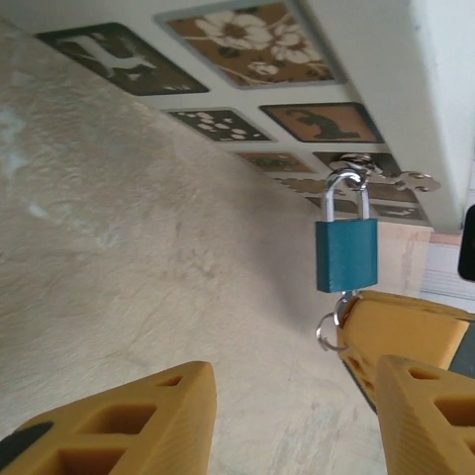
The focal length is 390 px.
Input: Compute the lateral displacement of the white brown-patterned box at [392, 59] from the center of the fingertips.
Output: Looks like 0.016m to the right.
